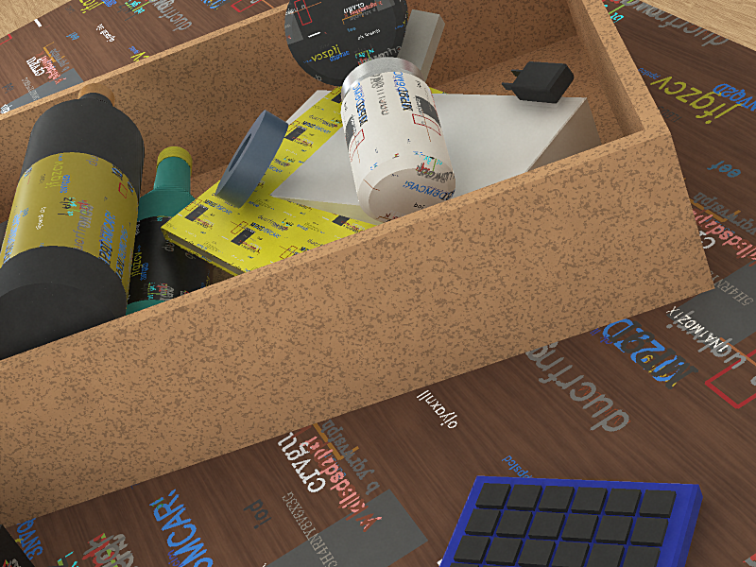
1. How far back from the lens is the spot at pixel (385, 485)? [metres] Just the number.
0.819
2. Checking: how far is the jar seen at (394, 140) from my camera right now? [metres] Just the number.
0.854
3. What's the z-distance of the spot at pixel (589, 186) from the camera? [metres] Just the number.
0.800
